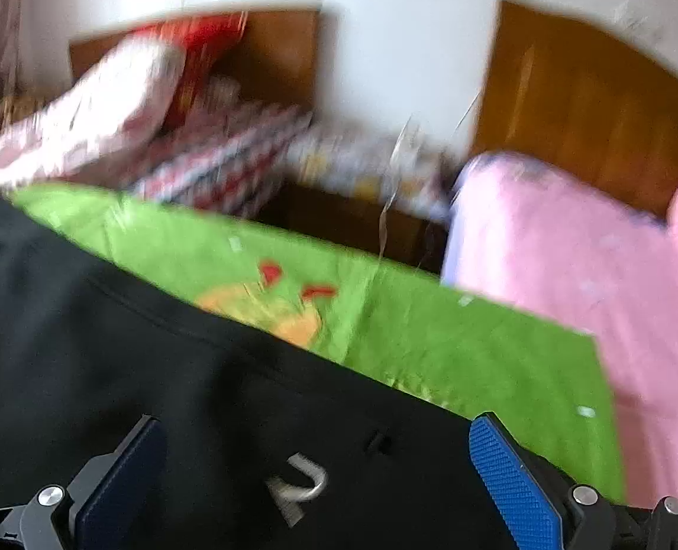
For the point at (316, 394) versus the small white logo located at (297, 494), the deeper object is the point at (316, 394).
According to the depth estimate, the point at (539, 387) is 260 millimeters from the camera.
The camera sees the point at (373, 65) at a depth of 1229 millimeters.
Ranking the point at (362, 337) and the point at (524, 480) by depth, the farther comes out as the point at (362, 337).
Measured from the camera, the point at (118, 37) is 1293 millimeters away.
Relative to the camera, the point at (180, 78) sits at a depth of 1038 millimeters.
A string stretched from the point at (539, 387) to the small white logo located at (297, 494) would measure 211 millimeters.
